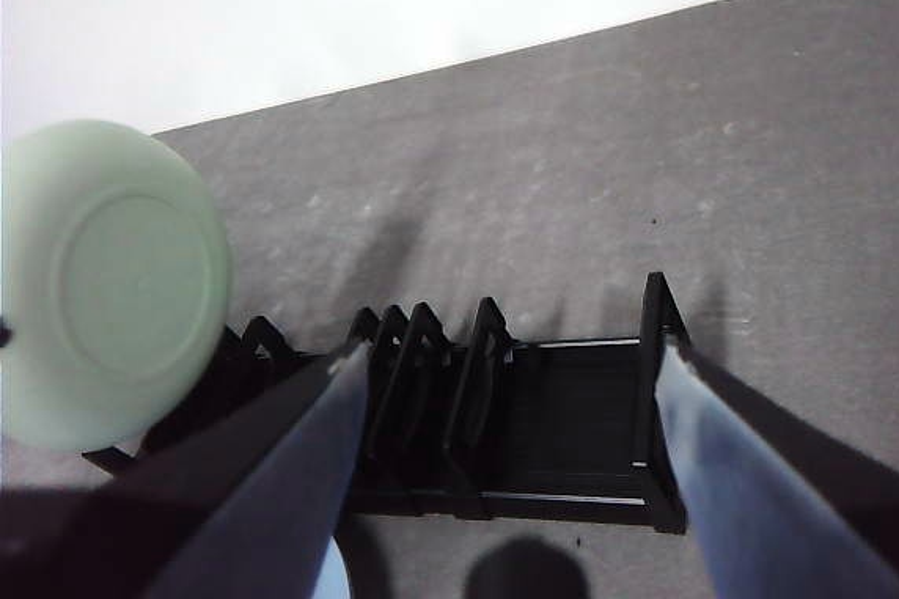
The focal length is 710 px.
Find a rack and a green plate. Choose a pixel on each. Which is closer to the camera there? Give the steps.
Rack: pixel (565, 426), depth ≈ 44.7 cm
Green plate: pixel (109, 279), depth ≈ 37.7 cm
Compare the depths: 37.7 < 44.7
Closer to the camera: green plate
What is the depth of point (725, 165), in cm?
55.7
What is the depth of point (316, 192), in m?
0.757
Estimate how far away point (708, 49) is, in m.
0.668
